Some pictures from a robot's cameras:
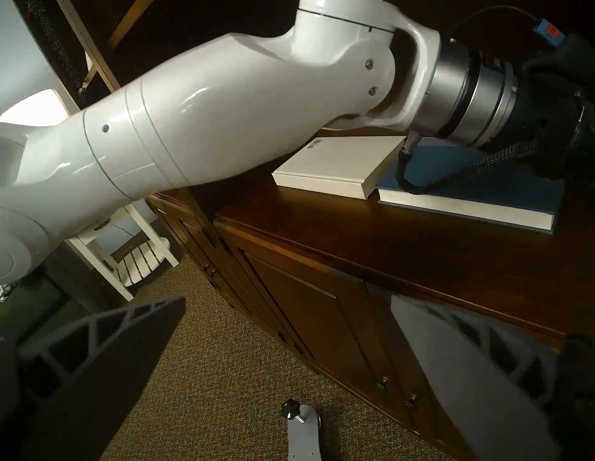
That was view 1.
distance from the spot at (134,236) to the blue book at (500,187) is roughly 2824 mm
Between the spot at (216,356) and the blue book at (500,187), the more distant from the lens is the spot at (216,356).
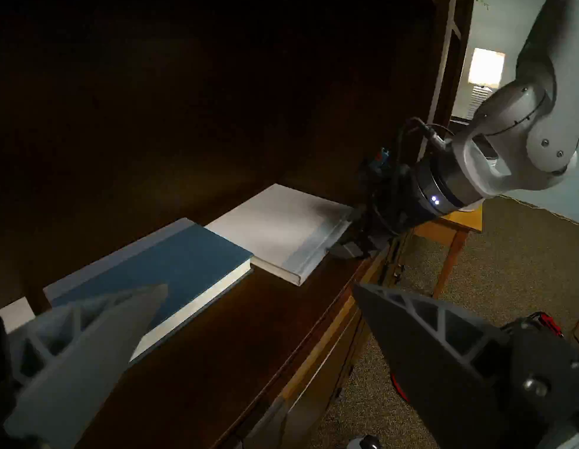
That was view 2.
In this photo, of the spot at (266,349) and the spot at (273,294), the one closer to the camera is the spot at (266,349).
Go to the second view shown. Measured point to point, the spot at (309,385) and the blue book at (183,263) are 232 mm apart.
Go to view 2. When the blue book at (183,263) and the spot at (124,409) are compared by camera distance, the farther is the blue book at (183,263).
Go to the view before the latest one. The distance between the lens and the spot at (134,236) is 2609 mm.
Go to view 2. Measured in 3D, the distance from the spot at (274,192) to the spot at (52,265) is 421 mm.
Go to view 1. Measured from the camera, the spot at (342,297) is 461 mm away.
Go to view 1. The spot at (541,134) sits 198 mm from the camera.
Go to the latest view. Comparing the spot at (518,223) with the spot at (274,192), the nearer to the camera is the spot at (274,192).
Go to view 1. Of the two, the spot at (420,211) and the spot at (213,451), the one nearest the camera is the spot at (420,211).
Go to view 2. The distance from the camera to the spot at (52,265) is 316 mm.
